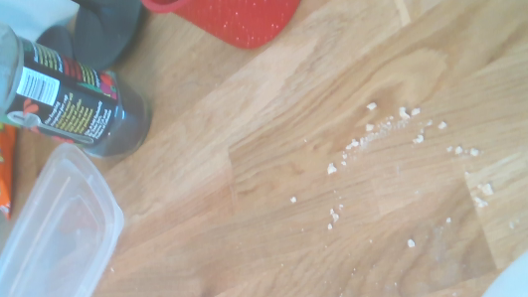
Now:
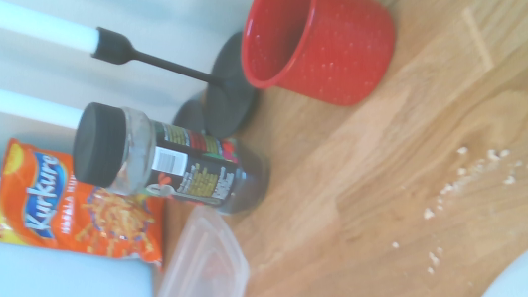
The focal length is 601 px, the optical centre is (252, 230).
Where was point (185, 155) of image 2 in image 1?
[57, 82]
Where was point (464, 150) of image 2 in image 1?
[374, 106]
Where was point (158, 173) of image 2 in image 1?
[23, 99]
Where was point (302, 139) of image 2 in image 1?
[193, 81]
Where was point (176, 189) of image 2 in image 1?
[43, 120]
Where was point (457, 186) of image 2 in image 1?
[364, 142]
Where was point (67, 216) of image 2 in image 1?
out of view
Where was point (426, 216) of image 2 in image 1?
[328, 171]
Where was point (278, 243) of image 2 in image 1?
[159, 193]
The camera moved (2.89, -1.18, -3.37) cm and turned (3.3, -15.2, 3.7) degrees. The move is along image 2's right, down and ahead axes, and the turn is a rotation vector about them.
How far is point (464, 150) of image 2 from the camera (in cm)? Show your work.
Same point in image 1: (374, 106)
Lens distortion: small
Corrected for the turn = (374, 106) rotated by (-3.3, 15.2, -3.7) degrees = (543, 118)
Shift in x = 543 - 464 = 79 px
Pixels from centre = 543 - 252 = 291 px
Depth = (focal length · move right - pixels from centre · move ahead) / shift = (601 · 2.89 - 291 · (-3.37)) / 79 = (1736.89 - (-980.67)) / 79 = 2717.56 / 79 = 34.4 cm
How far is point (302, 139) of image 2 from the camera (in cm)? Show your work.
Same point in image 1: (193, 81)
Lens distortion: small
Corrected for the turn = (193, 81) rotated by (-3.3, 15.2, -3.7) degrees = (345, 115)
Shift in x = 345 - 302 = 43 px
Pixels from centre = 345 - 252 = 93 px
Depth = (focal length · move right - pixels from centre · move ahead) / shift = (601 · 2.89 - 93 · (-3.37)) / 43 = (1736.89 - (-313.41)) / 43 = 2050.3 / 43 = 47.7 cm
